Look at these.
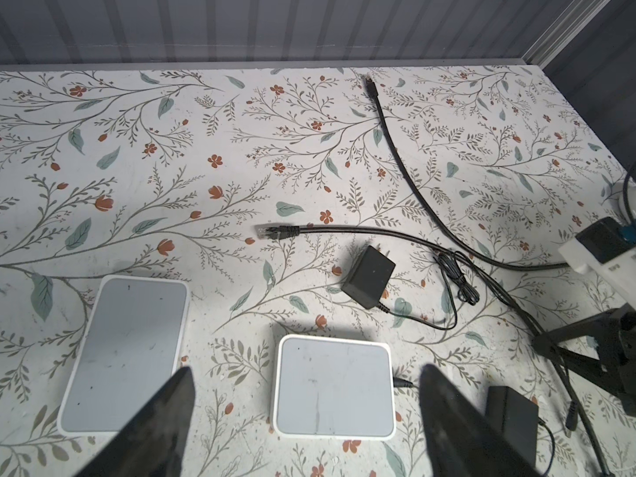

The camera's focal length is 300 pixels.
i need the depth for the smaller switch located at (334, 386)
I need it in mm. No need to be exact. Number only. 250
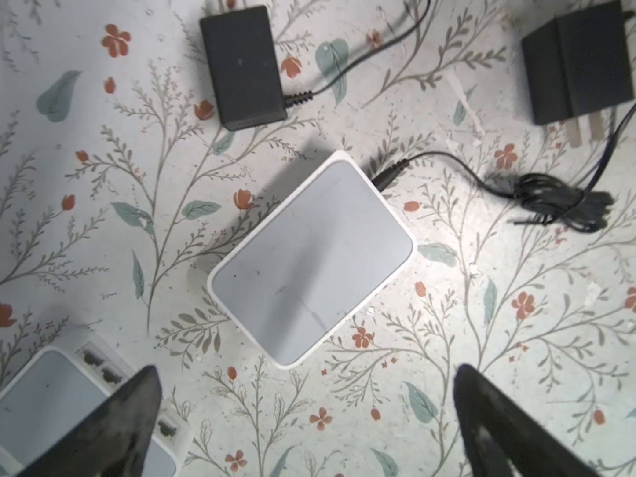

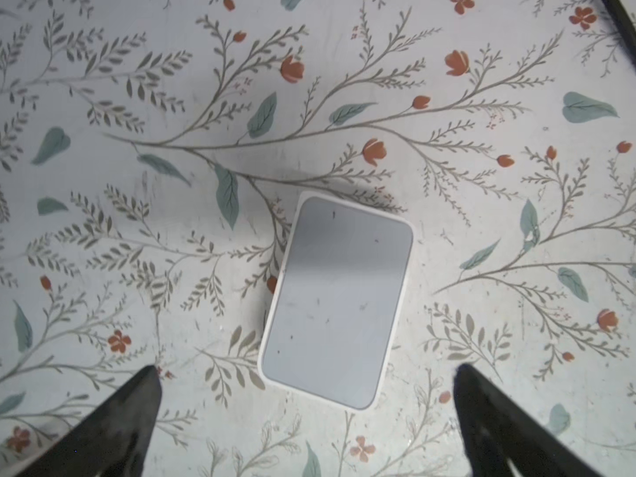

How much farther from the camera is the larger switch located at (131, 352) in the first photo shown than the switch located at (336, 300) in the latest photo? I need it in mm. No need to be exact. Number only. 61
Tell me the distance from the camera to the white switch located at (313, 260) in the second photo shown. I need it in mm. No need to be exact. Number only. 161
